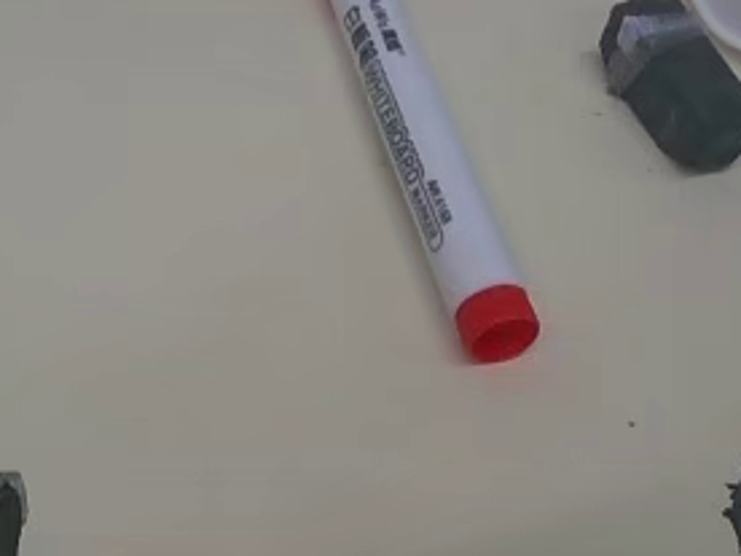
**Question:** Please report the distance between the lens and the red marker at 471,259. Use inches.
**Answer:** Roughly 7.3 in

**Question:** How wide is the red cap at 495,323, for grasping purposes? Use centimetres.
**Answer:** Roughly 1.3 cm

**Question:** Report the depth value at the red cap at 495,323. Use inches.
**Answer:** Roughly 7.0 in

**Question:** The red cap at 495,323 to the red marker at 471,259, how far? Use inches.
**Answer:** Roughly 0.6 in

